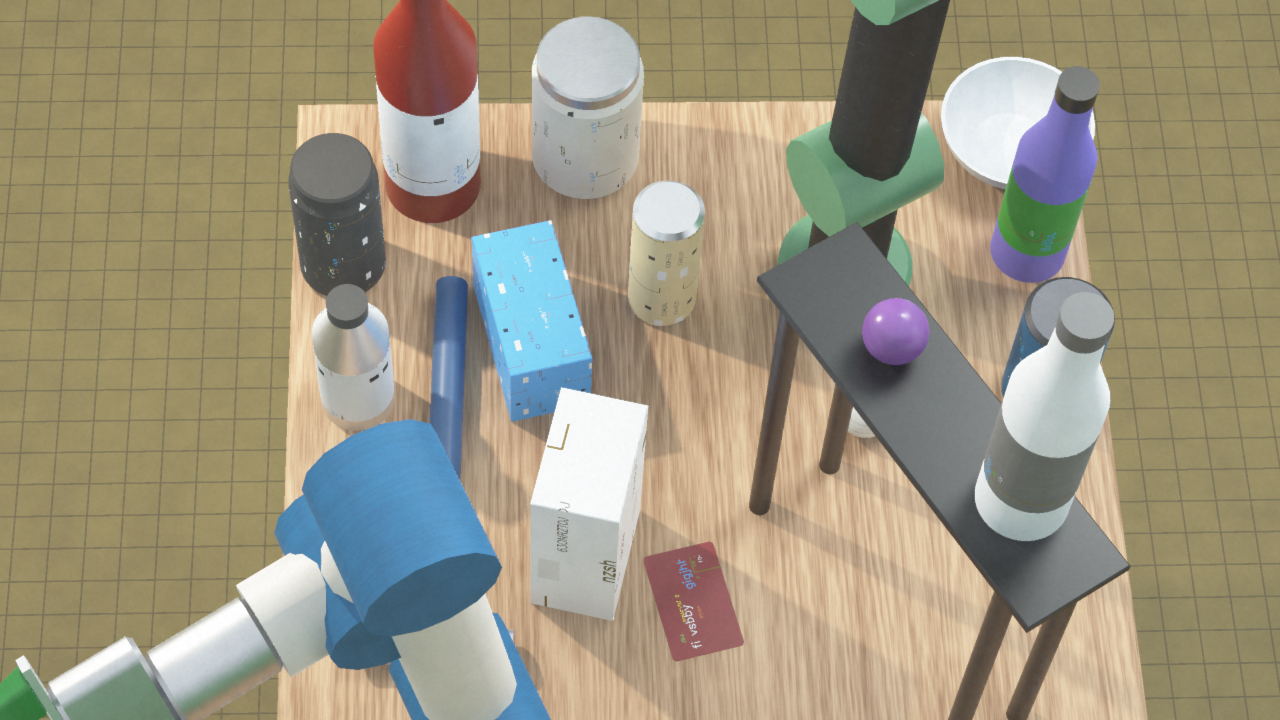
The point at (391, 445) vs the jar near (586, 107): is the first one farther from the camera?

nope

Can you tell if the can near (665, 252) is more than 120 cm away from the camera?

yep

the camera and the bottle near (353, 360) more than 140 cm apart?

yep

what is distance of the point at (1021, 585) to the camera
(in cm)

approximately 170 cm

